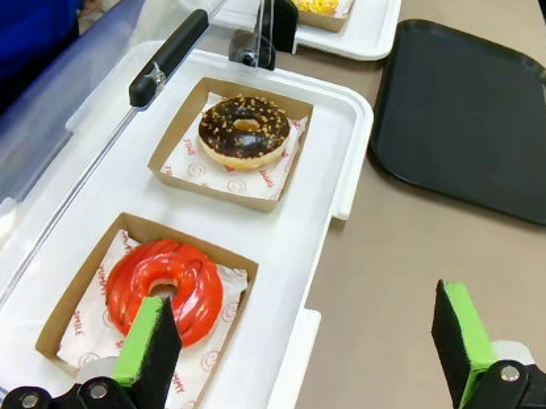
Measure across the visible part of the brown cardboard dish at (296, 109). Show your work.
Actual span: about 13.8 cm
Opposite edges: (170, 124), (298, 160)
Apparent span = sqrt((298 - 170)^2 + (160 - 124)^2) = 133 px
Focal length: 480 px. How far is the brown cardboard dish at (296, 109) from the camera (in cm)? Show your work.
Distance from the camera = focal length * actual span / apparent span = 480 * 13.8 / 133 = 49.8 cm
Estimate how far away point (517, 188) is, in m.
0.50
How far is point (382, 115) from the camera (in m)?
0.56
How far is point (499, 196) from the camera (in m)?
0.49
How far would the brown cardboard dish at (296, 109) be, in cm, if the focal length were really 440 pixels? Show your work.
Distance from the camera = focal length * actual span / apparent span = 440 * 13.8 / 133 = 45.7 cm
